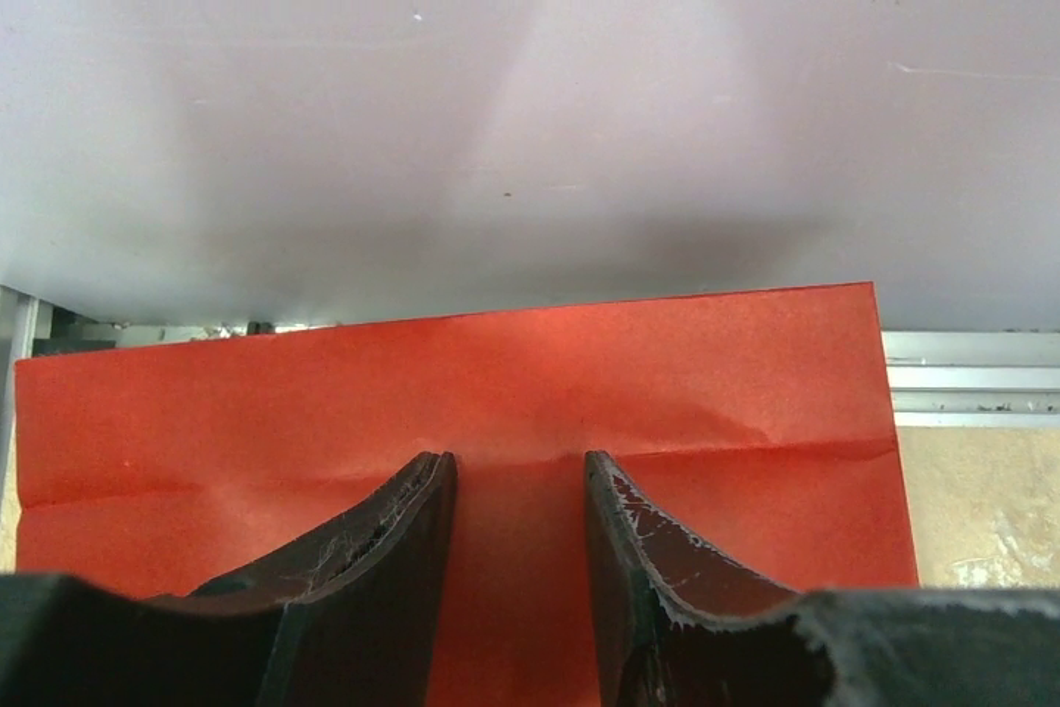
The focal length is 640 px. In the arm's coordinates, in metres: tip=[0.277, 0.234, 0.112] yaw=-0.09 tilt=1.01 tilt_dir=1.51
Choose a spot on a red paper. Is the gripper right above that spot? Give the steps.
Red paper: at (202, 445)
Where the gripper would land: (518, 462)
Gap right in the image ≈ -0.081 m
Gap up in the image ≈ 0.004 m
Image right, in the arm's axes = (cos(yaw), sin(yaw)) = (cos(-0.09), sin(-0.09)) = (0.996, -0.090)
Image up, in the arm's axes = (-sin(yaw), cos(yaw)) = (0.090, 0.996)
Move = gap right · image right + gap up · image up = -0.081 · (0.996, -0.090) + 0.004 · (0.090, 0.996) = (-0.080, 0.011) m
New position = tip + move = (0.277, 0.234) + (-0.080, 0.011) = (0.197, 0.245) m
Length of the move = √((-0.080)² + 0.011²) = 0.081 m
Lined up (within 0.02 m)? 0.081 ≥ 0.02, so no
